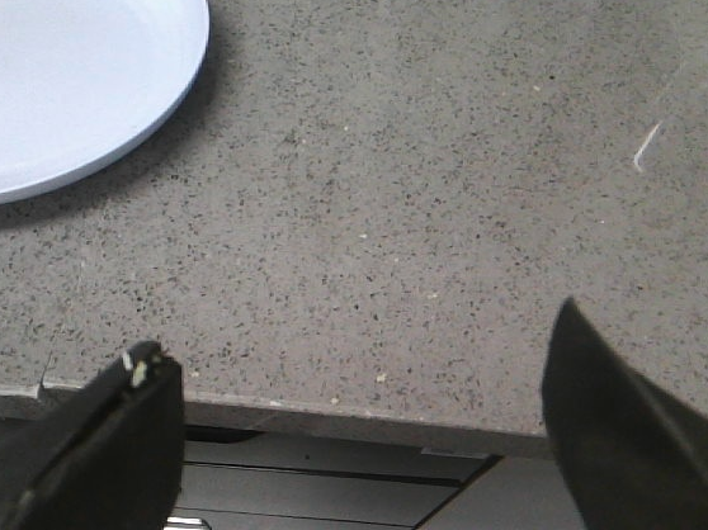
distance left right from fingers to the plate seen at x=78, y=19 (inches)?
I'd say 6.6 in to the left.
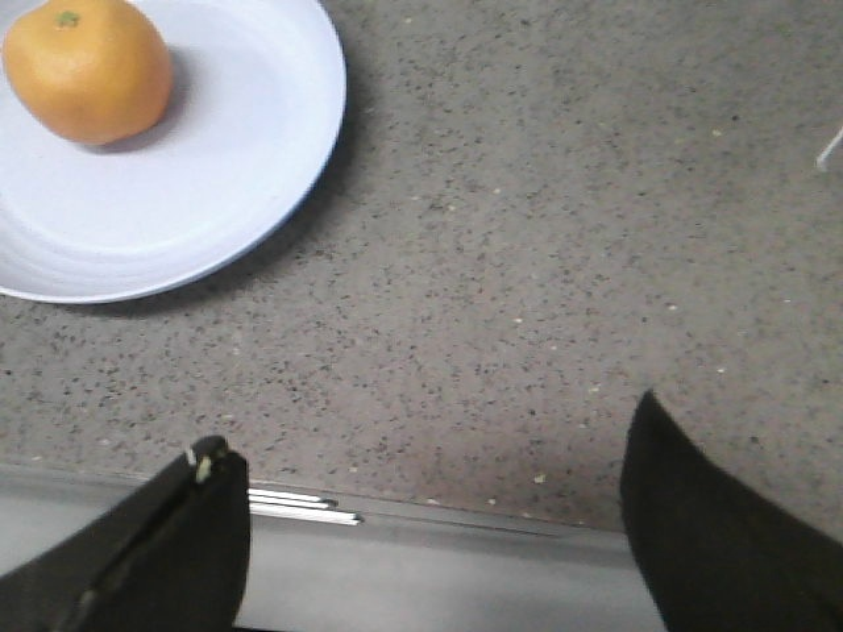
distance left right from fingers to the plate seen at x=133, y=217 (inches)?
I'd say 5.8 in to the left.
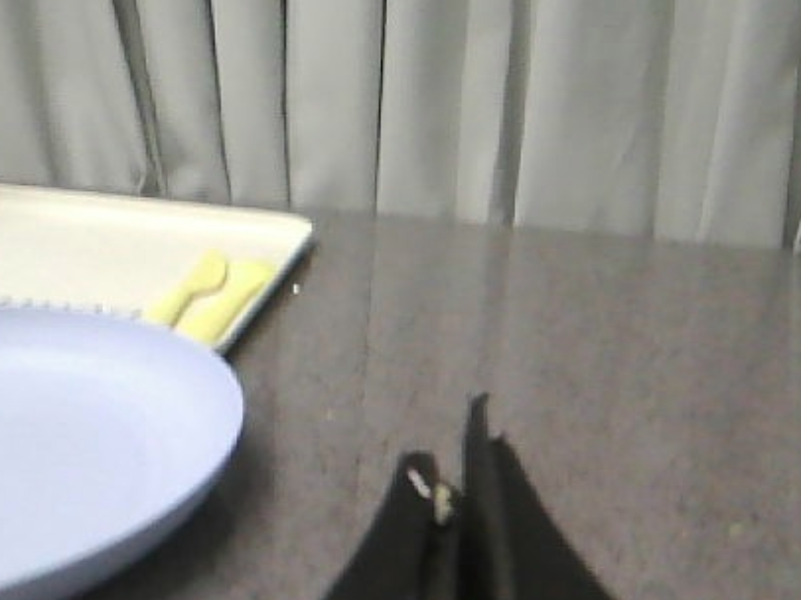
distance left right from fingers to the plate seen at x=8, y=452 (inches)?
I'd say 7.0 in to the left.
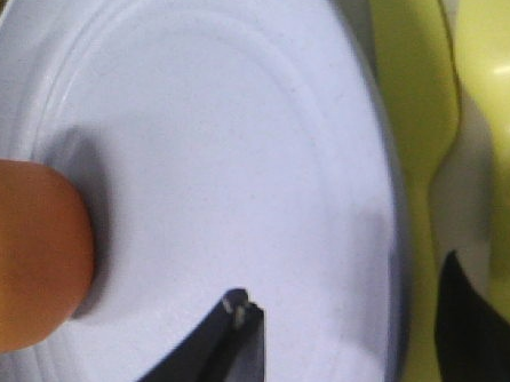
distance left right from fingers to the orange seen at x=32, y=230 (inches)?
I'd say 4.1 in to the left.
